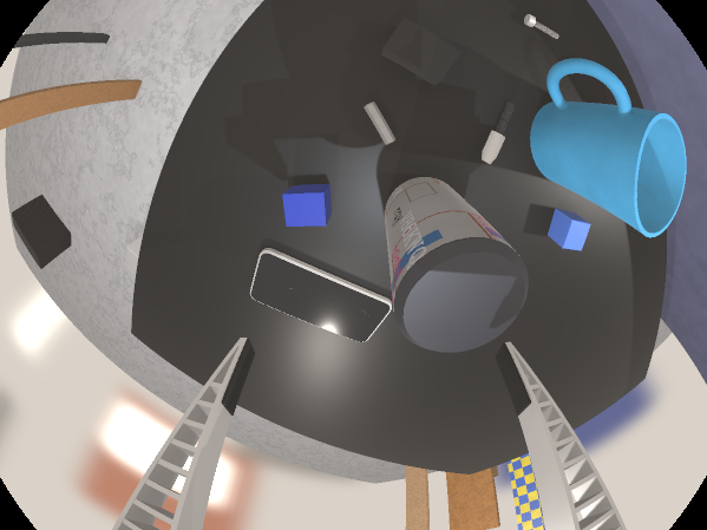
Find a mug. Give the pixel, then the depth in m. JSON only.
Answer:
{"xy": [593, 157], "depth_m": 0.094}

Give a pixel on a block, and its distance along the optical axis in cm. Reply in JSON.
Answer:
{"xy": [307, 205], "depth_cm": 18.1}

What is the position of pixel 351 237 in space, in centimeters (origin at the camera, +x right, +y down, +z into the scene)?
(-0.2, -2.4, 22.4)

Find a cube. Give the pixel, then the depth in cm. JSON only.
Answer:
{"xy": [568, 229], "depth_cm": 16.9}

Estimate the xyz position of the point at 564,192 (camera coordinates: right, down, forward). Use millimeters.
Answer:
(203, -71, 178)

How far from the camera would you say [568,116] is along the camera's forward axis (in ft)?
0.363

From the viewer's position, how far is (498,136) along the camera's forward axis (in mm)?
154

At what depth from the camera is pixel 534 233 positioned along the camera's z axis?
0.204 metres

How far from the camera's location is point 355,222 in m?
0.216

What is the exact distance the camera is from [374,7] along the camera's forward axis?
0.392ft

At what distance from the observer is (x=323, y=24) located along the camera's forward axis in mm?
129

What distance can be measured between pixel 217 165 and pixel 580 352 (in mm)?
573

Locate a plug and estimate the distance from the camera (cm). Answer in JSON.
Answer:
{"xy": [497, 137], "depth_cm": 15.5}

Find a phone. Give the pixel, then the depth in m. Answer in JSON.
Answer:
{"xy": [318, 296], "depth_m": 0.251}

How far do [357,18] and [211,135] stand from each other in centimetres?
15.4

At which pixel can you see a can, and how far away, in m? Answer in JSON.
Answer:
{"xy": [449, 269], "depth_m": 0.093}

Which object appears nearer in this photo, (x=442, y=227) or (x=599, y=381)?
(x=442, y=227)

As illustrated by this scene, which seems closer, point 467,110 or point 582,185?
point 582,185

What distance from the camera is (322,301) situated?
0.831 feet

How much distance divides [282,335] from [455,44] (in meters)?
0.347

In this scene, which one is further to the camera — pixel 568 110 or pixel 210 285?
pixel 210 285

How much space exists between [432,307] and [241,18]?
1.339 m

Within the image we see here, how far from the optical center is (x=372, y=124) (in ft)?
0.565
